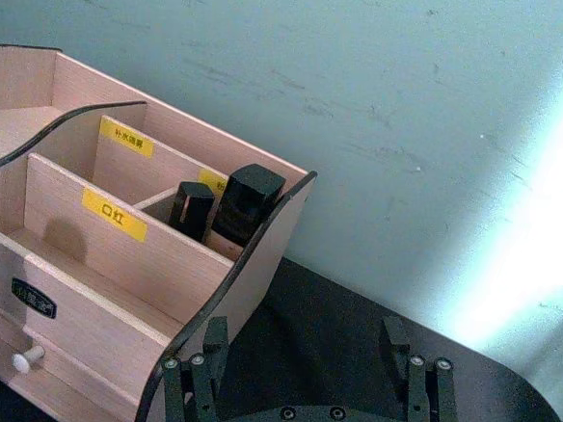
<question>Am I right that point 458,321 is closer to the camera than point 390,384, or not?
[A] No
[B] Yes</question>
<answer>A</answer>
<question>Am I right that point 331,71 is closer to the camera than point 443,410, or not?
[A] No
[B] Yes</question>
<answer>A</answer>
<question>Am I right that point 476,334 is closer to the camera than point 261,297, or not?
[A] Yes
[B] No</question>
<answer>B</answer>
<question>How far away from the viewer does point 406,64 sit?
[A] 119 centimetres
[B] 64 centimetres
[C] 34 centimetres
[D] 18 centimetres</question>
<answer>C</answer>
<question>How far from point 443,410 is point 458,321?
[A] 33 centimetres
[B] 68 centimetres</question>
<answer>A</answer>
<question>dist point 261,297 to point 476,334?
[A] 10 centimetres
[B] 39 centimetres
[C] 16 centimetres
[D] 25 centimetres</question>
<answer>D</answer>
